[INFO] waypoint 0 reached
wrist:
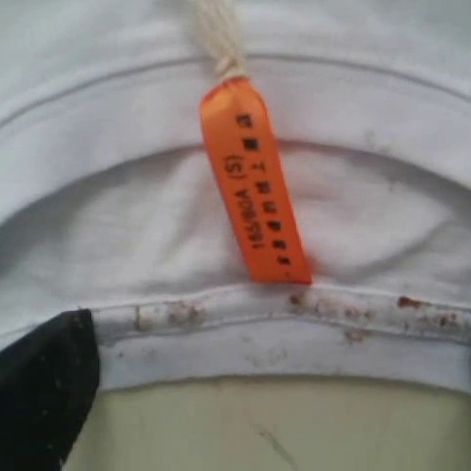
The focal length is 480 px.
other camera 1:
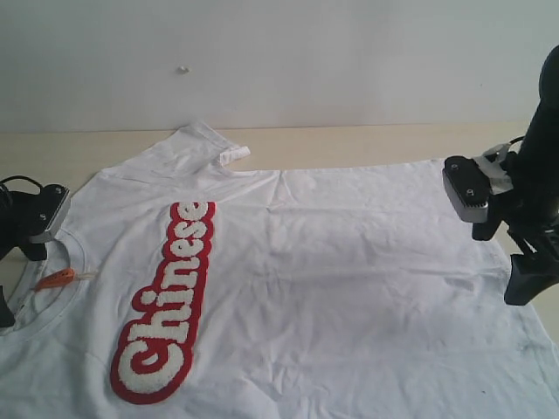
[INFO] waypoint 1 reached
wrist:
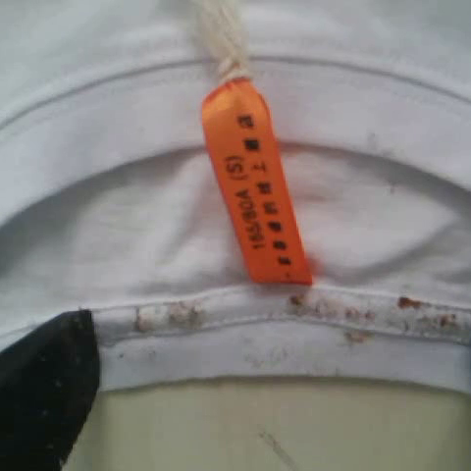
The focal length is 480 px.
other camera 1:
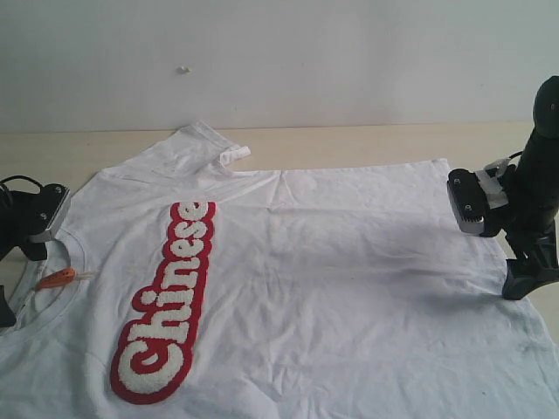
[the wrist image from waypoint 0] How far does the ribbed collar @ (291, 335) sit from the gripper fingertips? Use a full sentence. The distance separating the ribbed collar @ (291, 335) from the fingertips is 0.1 inches.
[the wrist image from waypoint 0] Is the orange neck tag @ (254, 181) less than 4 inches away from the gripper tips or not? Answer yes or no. Yes.
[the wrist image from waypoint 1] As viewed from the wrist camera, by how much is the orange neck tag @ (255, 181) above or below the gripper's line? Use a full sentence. From the hand camera's perspective, the orange neck tag @ (255, 181) is offset from the gripper centerline by 1.8 inches up.
